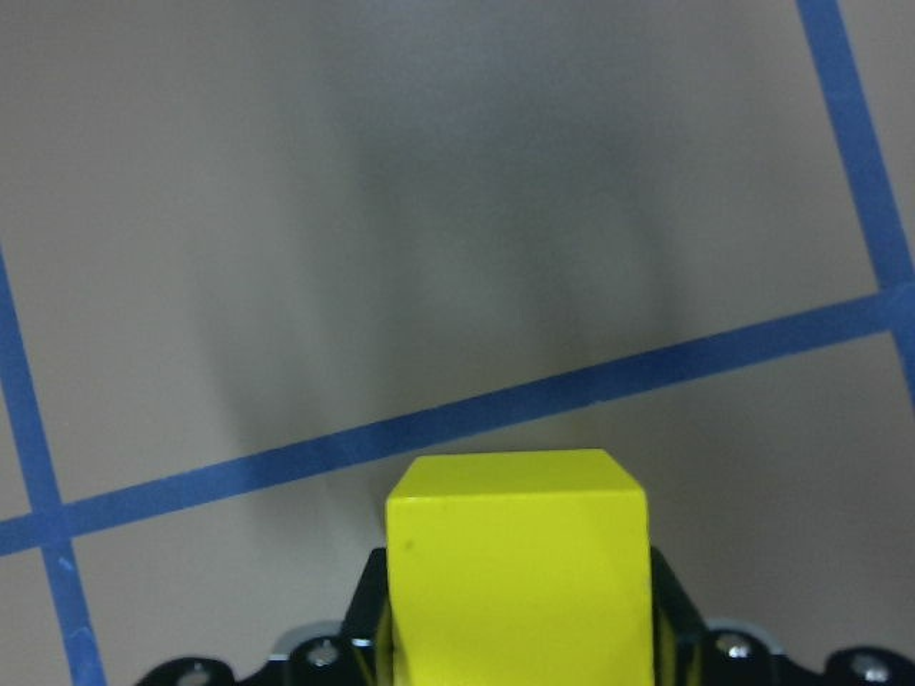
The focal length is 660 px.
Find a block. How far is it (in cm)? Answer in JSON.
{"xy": [519, 568], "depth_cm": 12.4}
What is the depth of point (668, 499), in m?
0.173
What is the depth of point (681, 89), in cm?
17.4
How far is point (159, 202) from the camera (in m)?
0.188
